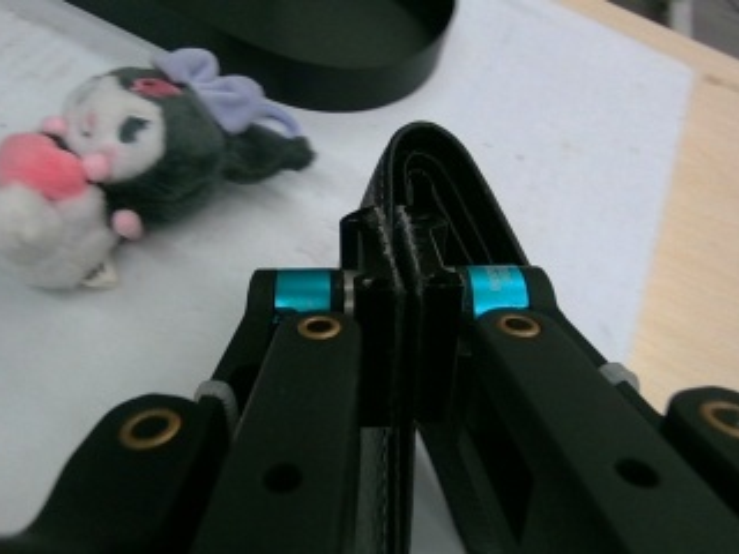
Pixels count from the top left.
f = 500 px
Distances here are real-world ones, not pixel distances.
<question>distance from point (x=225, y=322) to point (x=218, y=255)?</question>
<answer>Looks like 1.3 in.</answer>
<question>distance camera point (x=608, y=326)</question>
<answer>It's 9.4 in away.</answer>
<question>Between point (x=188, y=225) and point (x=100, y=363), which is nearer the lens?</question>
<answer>Point (x=100, y=363) sits closer.</answer>
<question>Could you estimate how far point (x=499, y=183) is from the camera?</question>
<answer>The depth is 10.6 in.</answer>
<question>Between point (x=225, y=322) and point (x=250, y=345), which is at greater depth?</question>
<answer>The more distant is point (x=225, y=322).</answer>
